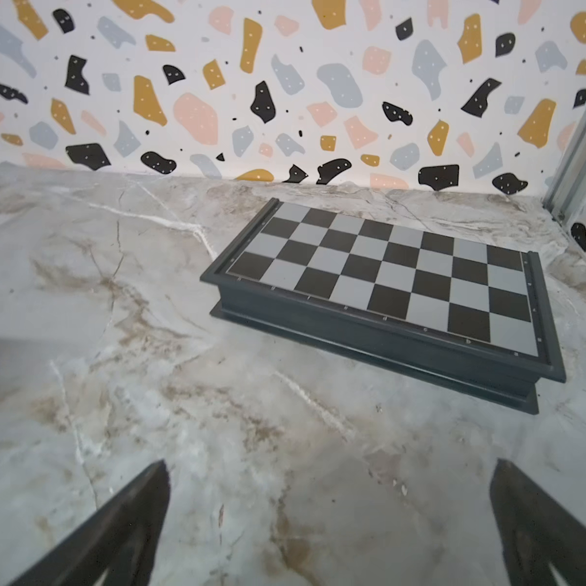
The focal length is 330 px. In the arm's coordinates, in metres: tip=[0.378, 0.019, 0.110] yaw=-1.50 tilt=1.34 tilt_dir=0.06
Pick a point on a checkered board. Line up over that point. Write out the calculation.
Checkered board: pixel (447, 285)
Spot straight below the gripper: (326, 572)
Offset right in the image: about 0.086 m
Offset up in the image: about 0.152 m
Image right, in the arm's axes = (cos(yaw), sin(yaw)) = (cos(-1.50), sin(-1.50)) = (0.071, -0.997)
Image up, in the arm's axes = (-sin(yaw), cos(yaw)) = (0.997, 0.071)
Move = offset right * image right + offset up * image up = 0.086 * (0.071, -0.997) + 0.152 * (0.997, 0.071) = (0.158, -0.075) m
New position = tip + move = (0.378, 0.019) + (0.158, -0.075) = (0.536, -0.056) m
Length of the move = sqrt(0.158^2 + (-0.075)^2) = 0.175 m
Lined up already (within 0.02 m)? 0.175 >= 0.02, so no
